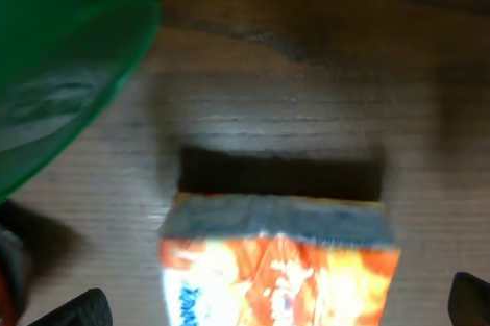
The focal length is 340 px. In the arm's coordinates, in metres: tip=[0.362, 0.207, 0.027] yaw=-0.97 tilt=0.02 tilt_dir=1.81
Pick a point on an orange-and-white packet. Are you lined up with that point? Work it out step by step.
Orange-and-white packet: at (278, 261)
Spot straight below the gripper: (270, 289)
Error right in the picture ≈ 0.002 m
Error up in the picture ≈ 0.011 m
Picture right, in the arm's axes = (cos(yaw), sin(yaw)) = (cos(-0.97), sin(-0.97)) = (0.565, -0.825)
Picture up, in the arm's axes = (-sin(yaw), cos(yaw)) = (0.825, 0.565)
Move = error right · picture right + error up · picture up = 0.002 · (0.565, -0.825) + 0.011 · (0.825, 0.565) = (0.010, 0.005) m
Goal = tip + move = (0.362, 0.207) + (0.010, 0.005) = (0.372, 0.212) m
Distance to move = √(0.010² + 0.005²) = 0.011 m
Lined up (within 0.02 m)? 0.011 < 0.02, so yes
